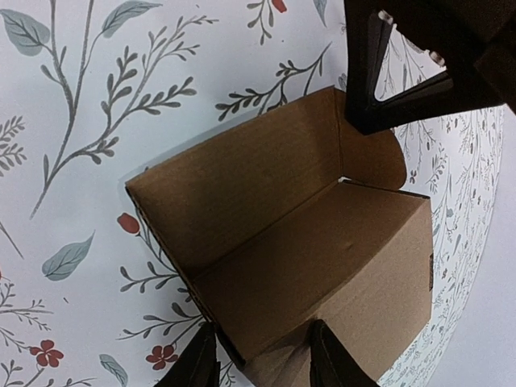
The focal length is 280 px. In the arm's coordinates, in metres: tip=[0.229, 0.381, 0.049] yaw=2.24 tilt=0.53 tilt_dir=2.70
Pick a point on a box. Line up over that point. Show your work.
Box: pixel (278, 245)
Spot straight below the gripper: (262, 333)
Offset right in the image ≈ 0.025 m
Offset up in the image ≈ 0.021 m
Image right, in the arm's axes = (cos(yaw), sin(yaw)) = (cos(2.24), sin(2.24)) = (-0.620, 0.784)
Image up, in the arm's axes = (-sin(yaw), cos(yaw)) = (-0.784, -0.620)
Move = offset right × image right + offset up × image up = 0.025 × (-0.620, 0.784) + 0.021 × (-0.784, -0.620) = (-0.032, 0.007) m
Goal = tip + move = (0.229, 0.381) + (-0.032, 0.007) = (0.197, 0.388) m
Length of the move = √((-0.032)² + 0.007²) = 0.033 m
Lined up before moving (within 0.02 m)? 0.033 ≥ 0.02, so no
